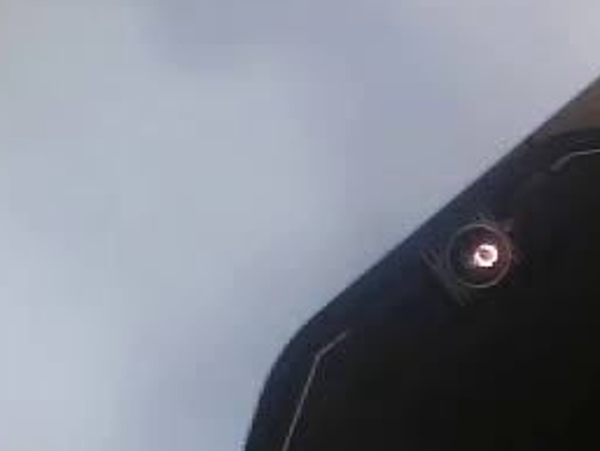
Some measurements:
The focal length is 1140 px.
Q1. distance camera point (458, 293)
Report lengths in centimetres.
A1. 89.8

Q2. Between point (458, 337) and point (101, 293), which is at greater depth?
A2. point (458, 337)

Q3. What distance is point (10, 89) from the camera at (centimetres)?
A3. 31.5

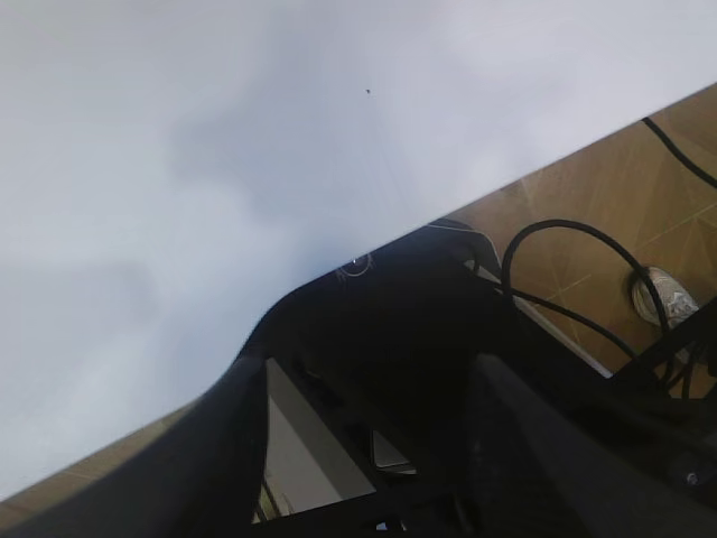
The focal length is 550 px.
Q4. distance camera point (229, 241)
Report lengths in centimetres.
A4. 24.6

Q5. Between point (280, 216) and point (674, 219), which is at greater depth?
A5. point (674, 219)

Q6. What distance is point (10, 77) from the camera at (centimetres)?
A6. 21.7

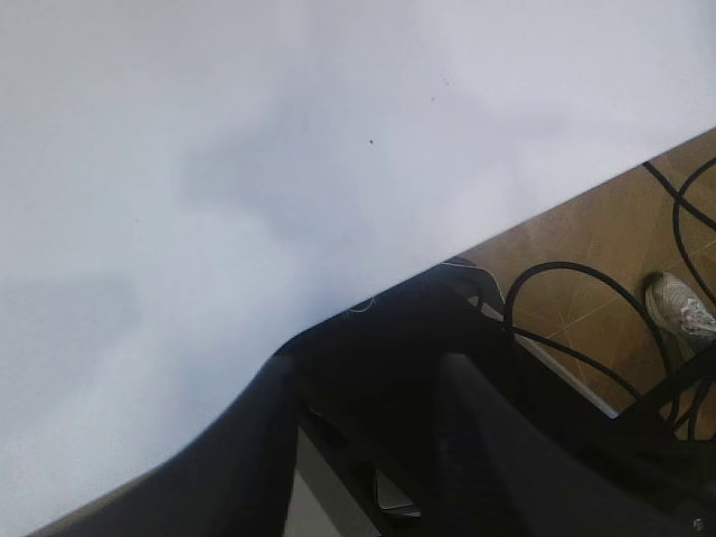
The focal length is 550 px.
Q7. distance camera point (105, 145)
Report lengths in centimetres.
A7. 23.7

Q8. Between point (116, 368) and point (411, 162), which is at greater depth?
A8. point (411, 162)

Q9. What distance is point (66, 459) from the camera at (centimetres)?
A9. 23.0

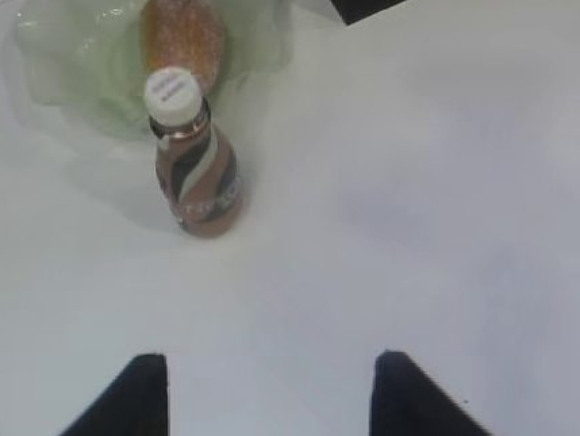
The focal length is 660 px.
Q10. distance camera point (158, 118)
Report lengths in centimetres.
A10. 39.4

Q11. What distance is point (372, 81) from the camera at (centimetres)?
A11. 57.5

